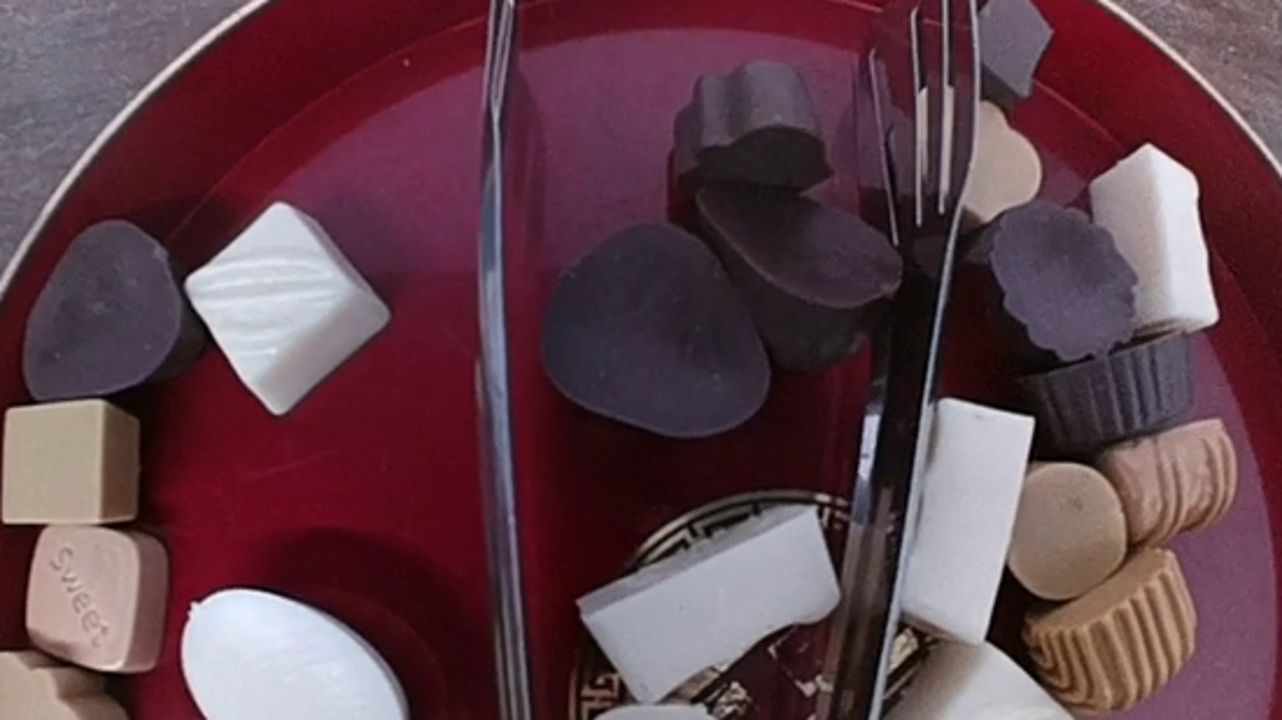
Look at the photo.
Q: What's the distance from my viewpoint to the red plate at 332,101? Spell it out.
A: Fourteen centimetres
Q: gripper aperture needed for the chocolate at 653,346? Spell it out.
A: Three centimetres
Q: distance from the red plate at 332,101 to the chocolate at 653,346? Spell it out.
A: Eight centimetres
